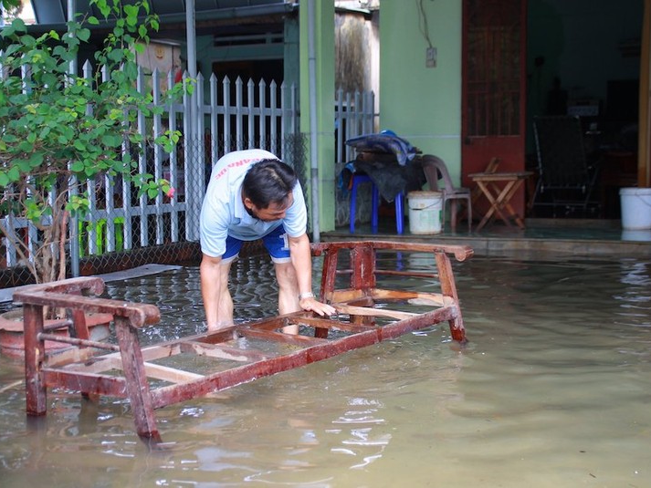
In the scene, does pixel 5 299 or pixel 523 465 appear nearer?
pixel 523 465

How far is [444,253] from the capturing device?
5057 millimetres

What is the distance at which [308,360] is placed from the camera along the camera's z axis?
12.1 feet

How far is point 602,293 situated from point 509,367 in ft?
8.19

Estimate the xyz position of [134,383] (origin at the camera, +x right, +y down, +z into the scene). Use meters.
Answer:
(-0.70, 0.51, 3.15)

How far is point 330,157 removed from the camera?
34.1 ft

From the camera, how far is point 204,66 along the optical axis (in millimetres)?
12991

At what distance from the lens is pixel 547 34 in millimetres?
15818

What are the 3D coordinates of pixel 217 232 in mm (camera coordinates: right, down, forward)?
(-523, -58, 4165)

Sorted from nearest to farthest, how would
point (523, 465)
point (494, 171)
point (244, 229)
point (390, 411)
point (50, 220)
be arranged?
point (523, 465) < point (390, 411) < point (244, 229) < point (50, 220) < point (494, 171)

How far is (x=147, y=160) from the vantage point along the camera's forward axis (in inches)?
324

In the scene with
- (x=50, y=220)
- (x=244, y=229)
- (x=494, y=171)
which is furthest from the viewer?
(x=494, y=171)

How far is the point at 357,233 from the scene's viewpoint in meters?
10.2

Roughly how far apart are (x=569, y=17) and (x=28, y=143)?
1324 centimetres

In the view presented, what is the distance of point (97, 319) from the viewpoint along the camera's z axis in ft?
15.6

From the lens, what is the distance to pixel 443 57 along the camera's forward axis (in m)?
11.4

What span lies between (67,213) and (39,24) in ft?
28.0

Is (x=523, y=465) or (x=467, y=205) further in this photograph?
(x=467, y=205)

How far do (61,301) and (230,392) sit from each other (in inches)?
41.1

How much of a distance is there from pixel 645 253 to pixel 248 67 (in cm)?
693

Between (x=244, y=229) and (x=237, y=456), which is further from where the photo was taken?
(x=244, y=229)

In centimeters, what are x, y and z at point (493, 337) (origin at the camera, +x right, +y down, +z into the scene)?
(102, 56, 523)

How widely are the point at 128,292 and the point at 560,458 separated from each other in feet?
14.3
